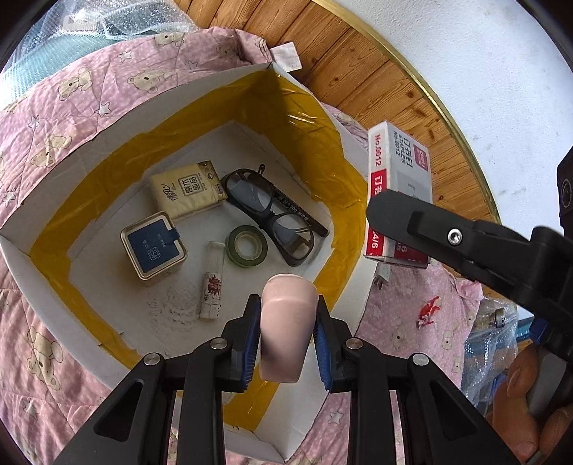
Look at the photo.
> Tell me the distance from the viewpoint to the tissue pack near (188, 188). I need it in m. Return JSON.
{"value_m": 0.212}
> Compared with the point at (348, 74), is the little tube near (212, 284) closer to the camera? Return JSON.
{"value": true}
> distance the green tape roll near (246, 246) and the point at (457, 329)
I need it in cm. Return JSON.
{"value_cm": 70.3}
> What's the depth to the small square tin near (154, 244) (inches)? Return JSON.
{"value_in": 6.2}
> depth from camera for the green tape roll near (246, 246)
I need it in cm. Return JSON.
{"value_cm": 25.3}
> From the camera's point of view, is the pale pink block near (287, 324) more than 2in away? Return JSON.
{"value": true}
